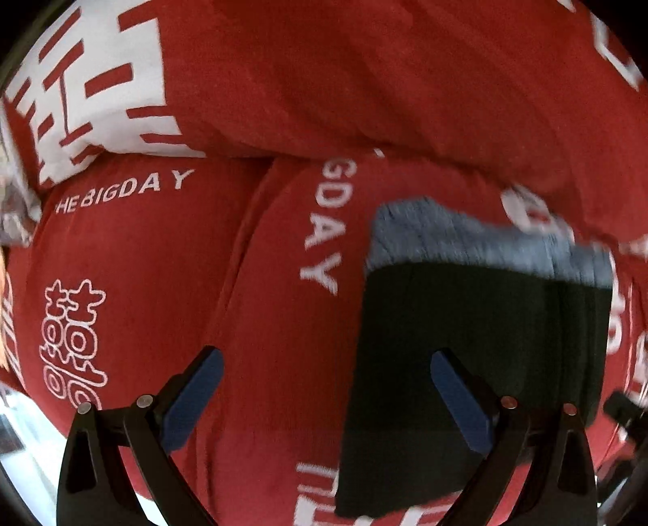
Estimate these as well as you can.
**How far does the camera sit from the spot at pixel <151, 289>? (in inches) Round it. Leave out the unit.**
8

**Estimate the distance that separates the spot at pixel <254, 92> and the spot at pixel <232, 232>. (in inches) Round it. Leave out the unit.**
5

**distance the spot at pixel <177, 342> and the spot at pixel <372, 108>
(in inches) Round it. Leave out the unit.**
11

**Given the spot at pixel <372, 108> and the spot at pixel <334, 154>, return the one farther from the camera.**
spot at pixel <334, 154>

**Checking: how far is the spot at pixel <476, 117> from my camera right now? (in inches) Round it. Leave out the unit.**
6

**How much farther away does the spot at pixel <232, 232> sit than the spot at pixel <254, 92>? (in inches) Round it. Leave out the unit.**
3

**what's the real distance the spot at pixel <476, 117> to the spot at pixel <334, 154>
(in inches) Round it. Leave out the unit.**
6

